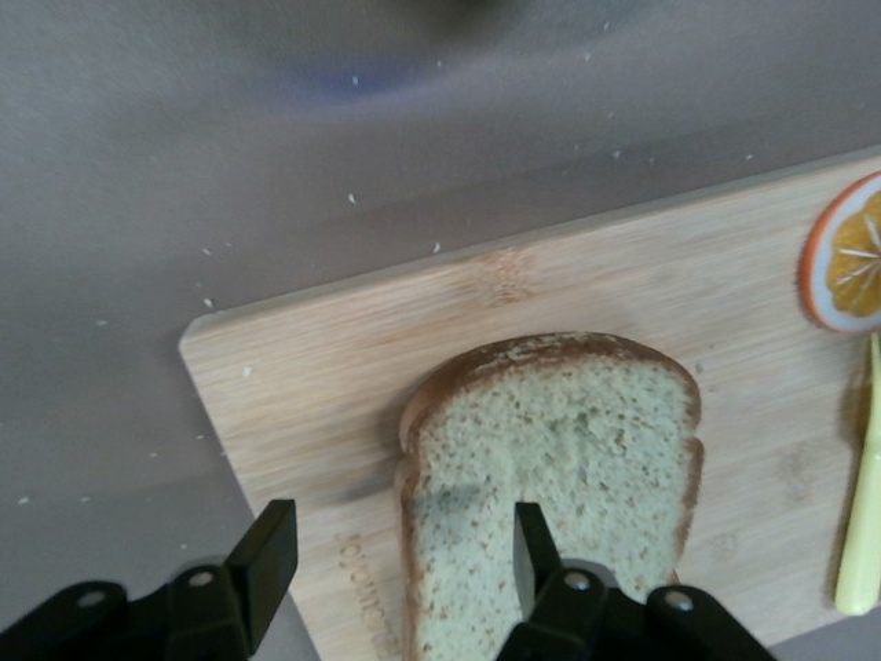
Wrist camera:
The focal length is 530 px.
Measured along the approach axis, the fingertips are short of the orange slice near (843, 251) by 0.027 m.
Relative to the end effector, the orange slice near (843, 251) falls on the right.
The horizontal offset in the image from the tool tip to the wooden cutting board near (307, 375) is 0.031 m to the left.
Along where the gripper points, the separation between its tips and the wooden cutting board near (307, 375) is 0.006 m.
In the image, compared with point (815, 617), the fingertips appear higher.
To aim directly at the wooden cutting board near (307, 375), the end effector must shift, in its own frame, up.
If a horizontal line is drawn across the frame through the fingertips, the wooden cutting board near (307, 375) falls above it.
